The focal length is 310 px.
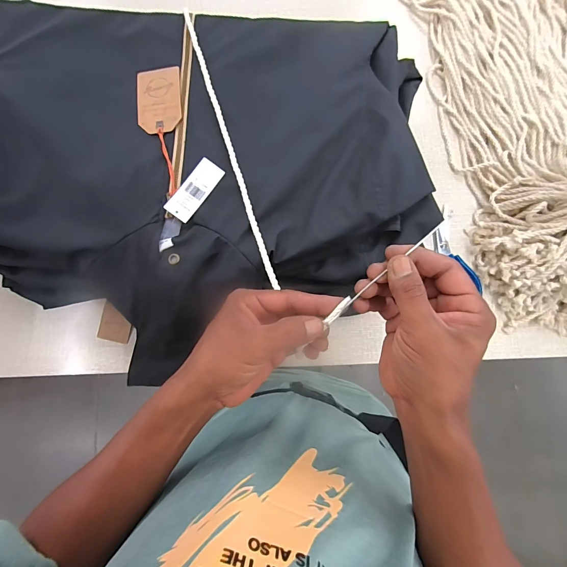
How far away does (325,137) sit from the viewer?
0.392 meters

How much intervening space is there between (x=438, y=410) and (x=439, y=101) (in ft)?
1.966

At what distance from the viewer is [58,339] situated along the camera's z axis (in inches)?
21.64

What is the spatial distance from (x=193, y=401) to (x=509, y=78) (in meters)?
0.713

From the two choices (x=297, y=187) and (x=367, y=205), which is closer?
(x=367, y=205)

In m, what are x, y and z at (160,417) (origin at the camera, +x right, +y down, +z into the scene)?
(-0.096, 0.104, 0.239)

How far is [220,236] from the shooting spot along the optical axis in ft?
1.235

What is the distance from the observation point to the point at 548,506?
1.083 m

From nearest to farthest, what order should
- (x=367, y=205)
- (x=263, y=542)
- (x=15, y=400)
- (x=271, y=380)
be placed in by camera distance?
(x=263, y=542)
(x=367, y=205)
(x=271, y=380)
(x=15, y=400)

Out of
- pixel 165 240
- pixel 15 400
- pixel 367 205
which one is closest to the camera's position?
pixel 367 205

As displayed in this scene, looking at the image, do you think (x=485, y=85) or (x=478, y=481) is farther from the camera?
(x=485, y=85)

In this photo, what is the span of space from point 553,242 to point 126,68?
65.7cm

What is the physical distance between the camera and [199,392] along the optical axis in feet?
0.775

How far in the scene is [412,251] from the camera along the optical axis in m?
0.232

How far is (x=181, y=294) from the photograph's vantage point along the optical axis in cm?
38.8

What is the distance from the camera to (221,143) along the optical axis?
39.4 cm

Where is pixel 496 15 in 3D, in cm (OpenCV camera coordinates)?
(38.4, -48.3, 55.4)

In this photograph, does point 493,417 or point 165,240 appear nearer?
point 165,240

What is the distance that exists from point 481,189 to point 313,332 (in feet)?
1.610

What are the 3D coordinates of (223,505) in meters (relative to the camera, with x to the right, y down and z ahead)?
(-0.038, 0.139, 0.192)

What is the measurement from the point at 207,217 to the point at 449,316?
0.289 metres

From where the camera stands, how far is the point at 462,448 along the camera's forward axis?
0.213 metres

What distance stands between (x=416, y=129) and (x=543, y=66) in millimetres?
222
